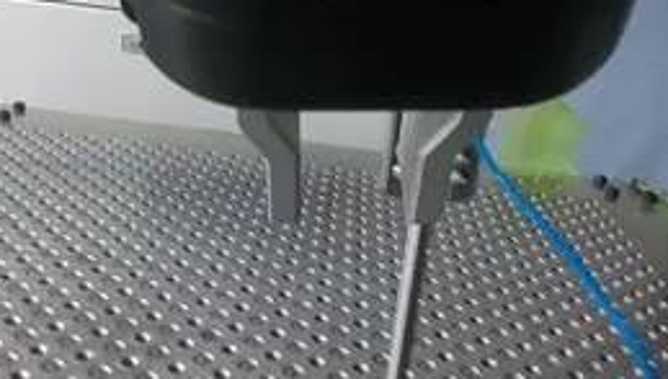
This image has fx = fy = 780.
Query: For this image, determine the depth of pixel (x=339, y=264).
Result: ~45.3 centimetres
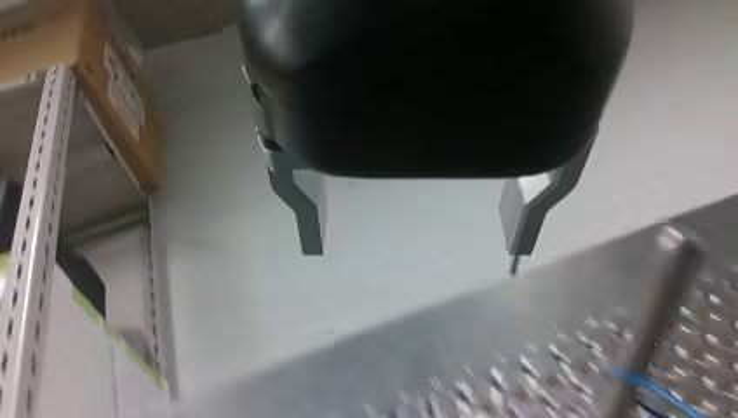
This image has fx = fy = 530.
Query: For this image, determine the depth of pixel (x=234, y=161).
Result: ~158.1 centimetres
